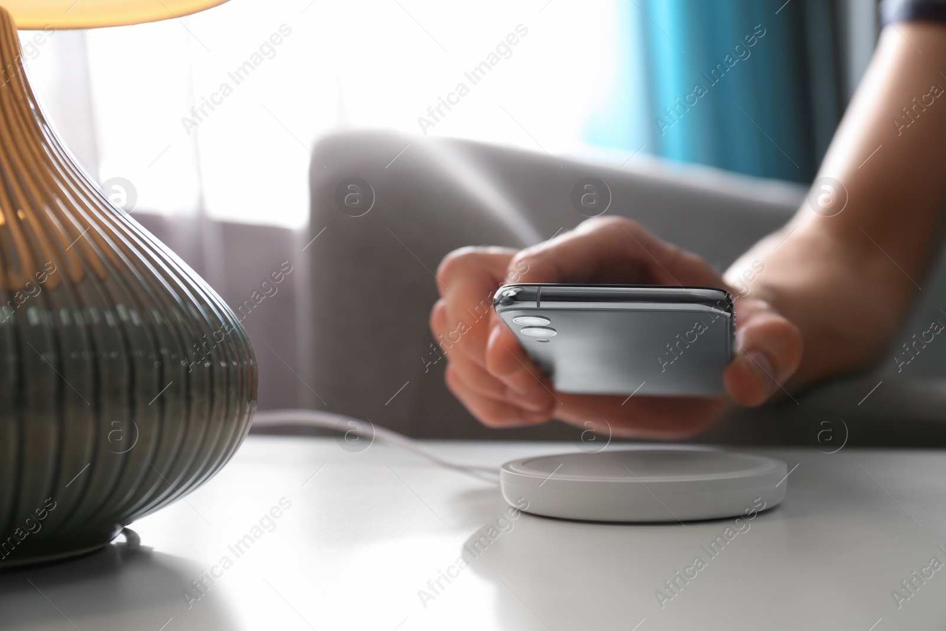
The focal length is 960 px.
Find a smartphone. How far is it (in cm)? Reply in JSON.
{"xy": [624, 336], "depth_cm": 30.8}
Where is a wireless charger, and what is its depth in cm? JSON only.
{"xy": [644, 485], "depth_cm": 29.5}
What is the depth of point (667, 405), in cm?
42.4
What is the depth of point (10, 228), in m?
0.26
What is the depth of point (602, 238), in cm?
38.4
